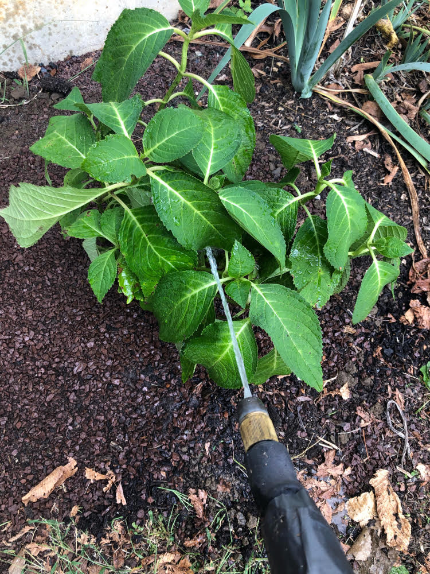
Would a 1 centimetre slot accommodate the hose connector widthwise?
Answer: No.
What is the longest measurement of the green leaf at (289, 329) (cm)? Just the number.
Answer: 12.7
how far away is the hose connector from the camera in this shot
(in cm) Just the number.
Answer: 49.7
